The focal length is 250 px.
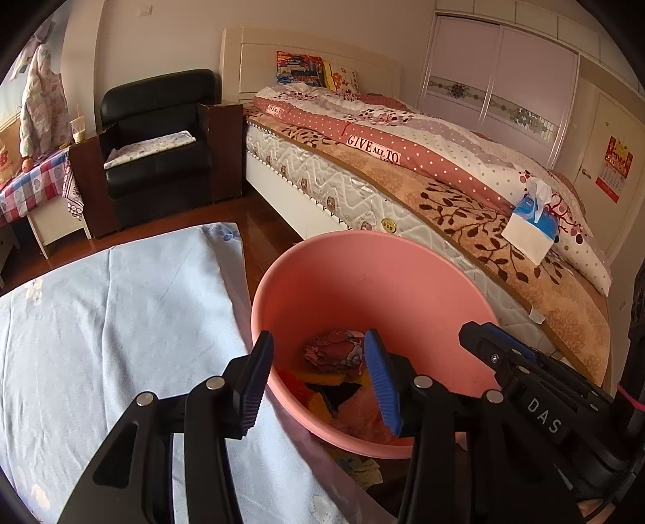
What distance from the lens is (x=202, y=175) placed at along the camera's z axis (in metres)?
1.10

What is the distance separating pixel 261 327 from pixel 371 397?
192mm

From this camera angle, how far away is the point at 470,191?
0.46 meters

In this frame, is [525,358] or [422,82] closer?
[525,358]

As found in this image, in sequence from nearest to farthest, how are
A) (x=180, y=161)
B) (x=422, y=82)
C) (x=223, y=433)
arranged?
(x=223, y=433)
(x=180, y=161)
(x=422, y=82)

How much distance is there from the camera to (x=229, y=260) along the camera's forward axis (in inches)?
10.24

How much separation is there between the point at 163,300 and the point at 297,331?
158 millimetres

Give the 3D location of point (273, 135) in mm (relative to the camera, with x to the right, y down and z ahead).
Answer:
(-201, -586, 925)

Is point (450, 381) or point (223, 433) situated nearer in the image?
point (223, 433)

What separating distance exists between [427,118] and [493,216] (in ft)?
1.30

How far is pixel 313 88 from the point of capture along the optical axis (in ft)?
4.18

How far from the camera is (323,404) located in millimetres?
293

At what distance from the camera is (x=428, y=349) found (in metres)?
0.29

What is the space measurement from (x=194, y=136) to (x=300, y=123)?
0.73 meters

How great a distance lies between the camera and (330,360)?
33.6 centimetres

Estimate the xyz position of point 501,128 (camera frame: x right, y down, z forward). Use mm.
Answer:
(1861, -1495, 1720)

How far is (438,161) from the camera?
0.48 m

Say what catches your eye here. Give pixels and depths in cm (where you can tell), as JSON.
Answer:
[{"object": "tabletop", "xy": [101, 323]}, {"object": "pink bin", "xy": [363, 290], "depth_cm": 31.9}, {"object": "bed", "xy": [464, 202], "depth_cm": 46.1}, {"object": "collected trash", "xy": [335, 379], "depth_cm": 32.7}]
